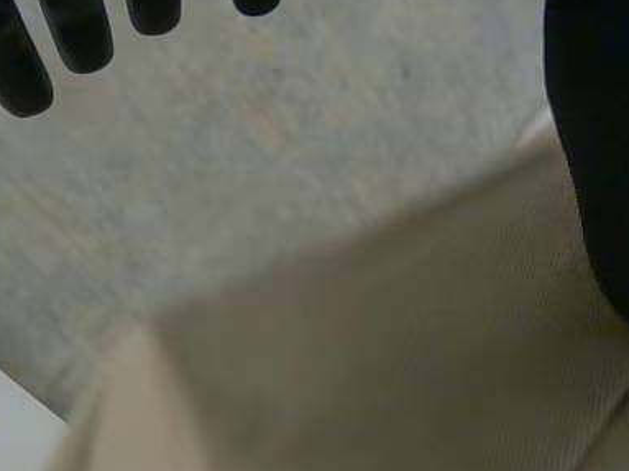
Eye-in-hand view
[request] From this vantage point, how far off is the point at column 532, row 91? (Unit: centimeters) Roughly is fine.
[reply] ~52 centimeters
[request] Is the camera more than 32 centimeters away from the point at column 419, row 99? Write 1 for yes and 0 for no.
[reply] 1
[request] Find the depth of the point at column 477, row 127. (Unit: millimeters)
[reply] ~508 millimeters
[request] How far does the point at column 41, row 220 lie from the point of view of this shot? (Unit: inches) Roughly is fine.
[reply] ~17 inches
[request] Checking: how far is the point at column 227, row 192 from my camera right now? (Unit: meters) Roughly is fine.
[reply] ~0.47 meters
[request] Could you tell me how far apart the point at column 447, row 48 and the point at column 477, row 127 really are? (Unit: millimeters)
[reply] ~64 millimeters
